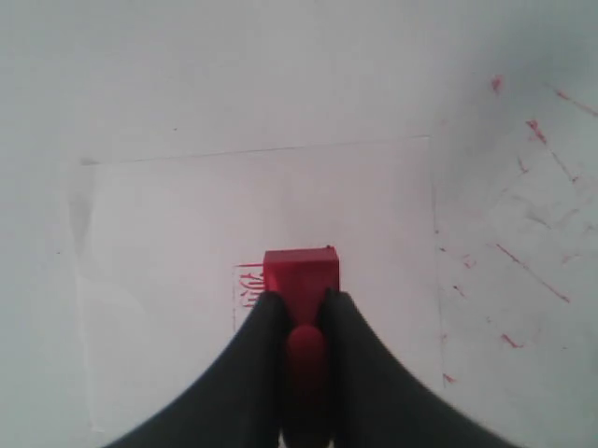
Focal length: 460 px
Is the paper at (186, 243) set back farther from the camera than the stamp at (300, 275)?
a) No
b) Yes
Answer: b
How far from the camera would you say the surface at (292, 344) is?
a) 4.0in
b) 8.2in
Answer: a
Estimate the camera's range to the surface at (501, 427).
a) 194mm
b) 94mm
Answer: a
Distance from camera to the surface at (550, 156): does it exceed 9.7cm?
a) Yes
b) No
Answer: a
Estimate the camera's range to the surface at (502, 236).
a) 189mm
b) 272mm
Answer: a
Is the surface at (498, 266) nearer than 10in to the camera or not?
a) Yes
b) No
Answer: a
